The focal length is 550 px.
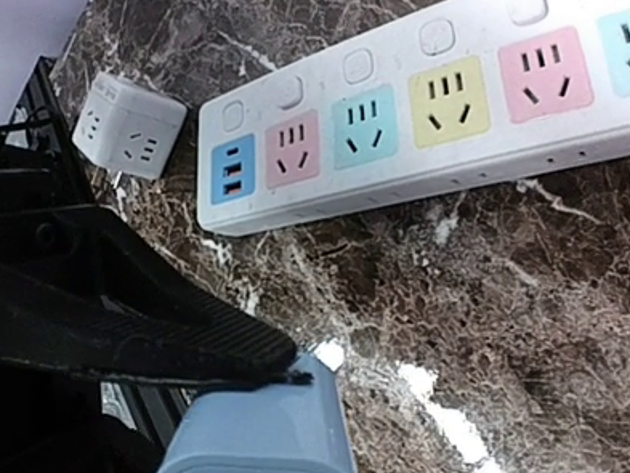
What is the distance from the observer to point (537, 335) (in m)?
0.207

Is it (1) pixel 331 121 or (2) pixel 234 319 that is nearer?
(2) pixel 234 319

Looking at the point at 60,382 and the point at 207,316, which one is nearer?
the point at 207,316

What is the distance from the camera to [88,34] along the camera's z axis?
0.513 m

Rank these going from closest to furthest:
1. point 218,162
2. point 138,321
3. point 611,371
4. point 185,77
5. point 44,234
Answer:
point 138,321
point 44,234
point 611,371
point 218,162
point 185,77

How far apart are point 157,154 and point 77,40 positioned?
272 millimetres

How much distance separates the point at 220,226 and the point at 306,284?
5.7cm

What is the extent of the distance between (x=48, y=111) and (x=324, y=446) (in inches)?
22.81

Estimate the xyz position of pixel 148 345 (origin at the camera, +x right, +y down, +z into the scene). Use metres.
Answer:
(-0.026, 0.017, 0.082)

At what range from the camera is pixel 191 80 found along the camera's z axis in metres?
0.378

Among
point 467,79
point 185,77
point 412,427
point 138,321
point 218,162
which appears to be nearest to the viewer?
point 138,321

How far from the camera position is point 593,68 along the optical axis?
0.579 ft

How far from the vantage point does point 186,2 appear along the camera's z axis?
1.320 ft

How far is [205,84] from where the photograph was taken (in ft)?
1.207

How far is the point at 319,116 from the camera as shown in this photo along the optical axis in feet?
0.842

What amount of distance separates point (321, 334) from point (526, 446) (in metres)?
0.117

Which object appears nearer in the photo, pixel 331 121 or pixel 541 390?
pixel 541 390

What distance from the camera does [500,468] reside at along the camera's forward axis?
8.12 inches

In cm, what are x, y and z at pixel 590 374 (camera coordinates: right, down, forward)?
(10.8, 5.2, 19.1)

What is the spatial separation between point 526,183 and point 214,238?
0.194 m

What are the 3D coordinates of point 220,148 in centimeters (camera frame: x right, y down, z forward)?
(-5.2, -4.9, 29.9)

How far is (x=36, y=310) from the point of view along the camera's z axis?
82 mm

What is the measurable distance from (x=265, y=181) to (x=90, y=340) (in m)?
0.197
